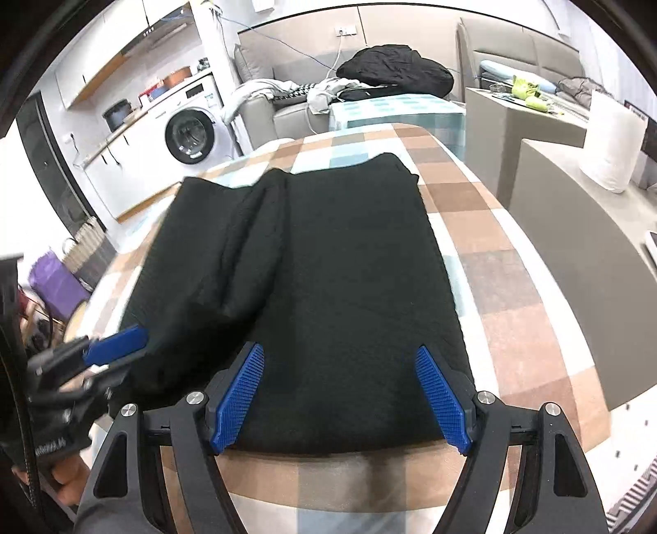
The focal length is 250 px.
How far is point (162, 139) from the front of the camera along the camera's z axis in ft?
5.033

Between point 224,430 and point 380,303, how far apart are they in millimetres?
140

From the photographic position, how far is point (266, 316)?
0.196 metres

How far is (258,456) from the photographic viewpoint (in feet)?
0.419

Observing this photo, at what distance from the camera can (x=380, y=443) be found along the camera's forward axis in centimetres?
12.0

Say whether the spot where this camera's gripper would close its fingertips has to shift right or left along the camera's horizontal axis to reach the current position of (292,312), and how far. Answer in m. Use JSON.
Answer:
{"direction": "left", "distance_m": 0.037}

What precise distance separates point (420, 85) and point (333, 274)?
1.649 meters

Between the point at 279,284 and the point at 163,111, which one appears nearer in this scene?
the point at 279,284

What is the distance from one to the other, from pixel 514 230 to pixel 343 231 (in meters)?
0.184

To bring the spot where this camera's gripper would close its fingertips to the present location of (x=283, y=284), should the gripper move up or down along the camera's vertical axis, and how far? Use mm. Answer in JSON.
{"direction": "up", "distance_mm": 33}

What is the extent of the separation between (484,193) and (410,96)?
4.367 ft

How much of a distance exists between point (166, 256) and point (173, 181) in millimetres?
2338

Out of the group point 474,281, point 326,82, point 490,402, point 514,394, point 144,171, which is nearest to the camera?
point 490,402

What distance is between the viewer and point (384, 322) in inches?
6.77

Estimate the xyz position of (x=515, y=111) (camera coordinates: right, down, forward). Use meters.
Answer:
(0.472, -0.449, 0.424)

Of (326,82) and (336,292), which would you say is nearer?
(336,292)

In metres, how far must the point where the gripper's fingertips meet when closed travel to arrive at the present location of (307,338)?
0.051

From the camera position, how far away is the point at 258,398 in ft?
0.494

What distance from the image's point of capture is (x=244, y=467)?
0.123m

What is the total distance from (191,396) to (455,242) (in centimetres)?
23.5

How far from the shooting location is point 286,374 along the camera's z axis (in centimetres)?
16.1

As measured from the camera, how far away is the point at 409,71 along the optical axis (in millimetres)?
1155

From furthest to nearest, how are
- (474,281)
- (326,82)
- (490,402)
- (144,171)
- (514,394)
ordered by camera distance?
(144,171) > (326,82) > (474,281) > (514,394) > (490,402)

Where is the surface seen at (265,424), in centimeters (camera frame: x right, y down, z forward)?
(-4.6, 9.2, 13.6)

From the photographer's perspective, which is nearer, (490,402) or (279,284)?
(490,402)

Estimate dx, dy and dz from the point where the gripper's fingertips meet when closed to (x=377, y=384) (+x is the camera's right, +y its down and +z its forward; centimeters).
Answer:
(2.3, 2.8, 1.5)

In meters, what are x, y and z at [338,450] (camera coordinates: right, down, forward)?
(0.001, 0.100, 0.123)
